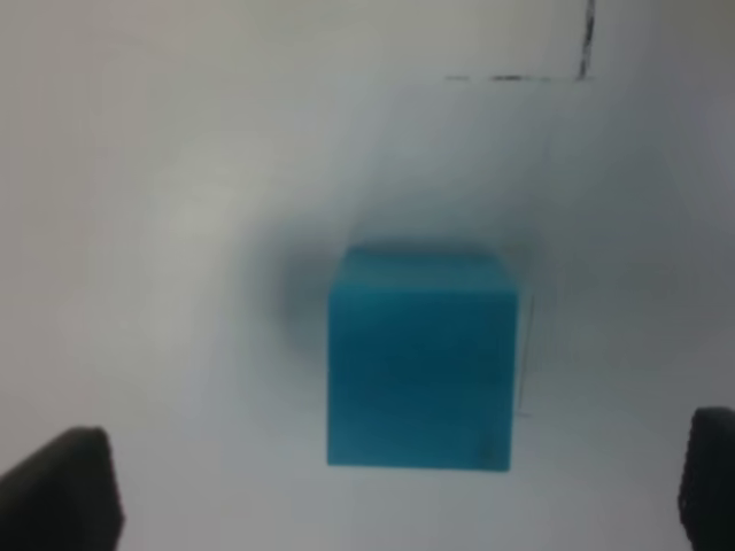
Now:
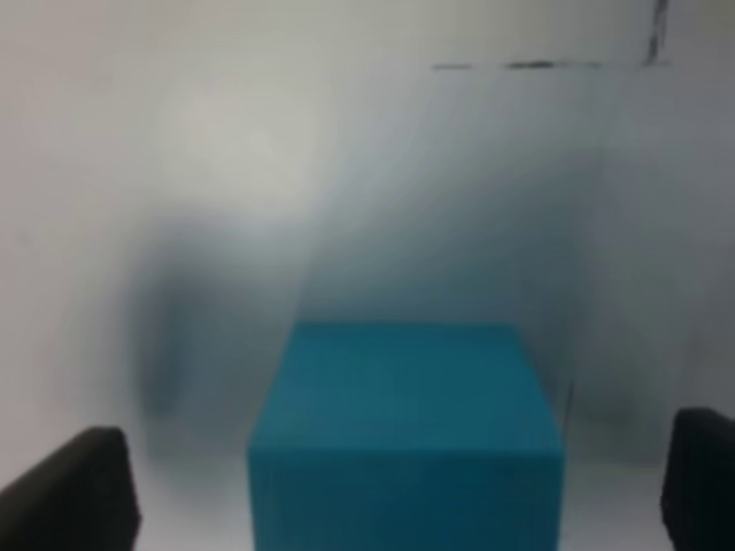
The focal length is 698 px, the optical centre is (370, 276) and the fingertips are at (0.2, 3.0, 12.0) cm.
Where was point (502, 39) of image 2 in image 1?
[488, 56]
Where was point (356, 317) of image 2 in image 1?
[387, 252]
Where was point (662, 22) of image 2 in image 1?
[588, 51]
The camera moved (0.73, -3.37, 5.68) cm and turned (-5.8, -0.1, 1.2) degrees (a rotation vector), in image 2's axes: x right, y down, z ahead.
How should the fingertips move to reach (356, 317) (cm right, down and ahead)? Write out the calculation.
Match in image 1: (387, 252)
Lens distortion: small
Without the rotation = (387, 252) rotated by (5.8, 0.1, -1.2) degrees = (387, 180)
Parallax in y = 180 − 317 = -137 px
Pixels from centre = 180 − 276 = -96 px
Depth = (focal length × move down − pixels from centre × move ahead) ÷ parallax = (698 × (-3.37) − (-96) × 5.68) ÷ (-137) = (-2352.26 − (-545.28)) ÷ (-137) = -1806.98 ÷ (-137) = 13.2 cm
Right of the camera = (x − centre x) × depth ÷ focal length = (356 − 370) × 13.2 ÷ 698 = -0.3 cm
Down from the camera = (y − centre y) × depth ÷ focal length = (317 − 276) × 13.2 ÷ 698 = 0.8 cm
From the fingertips = (right, down, depth) − fingertips = (-0.3, 0.8, 13.2) − (0.2, 3.0, 12.0) = (-0.5, -2.2, 1.2) cm
Would closing now pinch that exact spot? no
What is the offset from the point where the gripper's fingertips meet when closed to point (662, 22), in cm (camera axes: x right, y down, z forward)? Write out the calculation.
Match in image 1: (588, 51)
Lens distortion: small
Without the rotation = (588, 51) rotated by (5.8, 0.1, -1.2) degrees = (592, -35)
Parallax in x = 592 − 662 = -70 px
Pixels from centre = 592 − 370 = 222 px
Depth = (focal length × move right − pixels from centre × move ahead) ÷ parallax = (698 × 0.73 − 222 × 5.68) ÷ (-70) = (509.54 − 1260.96) ÷ (-70) = -751.42 ÷ (-70) = 10.7 cm
Right of the camera = (x − centre x) × depth ÷ focal length = (662 − 370) × 10.7 ÷ 698 = 4.5 cm
Down from the camera = (y − centre y) × depth ÷ focal length = (22 − 276) × 10.7 ÷ 698 = -3.9 cm
From the fingertips = (right, down, depth) − fingertips = (4.5, -3.9, 10.7) − (0.2, 3.0, 12.0) = (4.3, -6.9, -1.3) cm
Would closing now pinch that exact spot? no
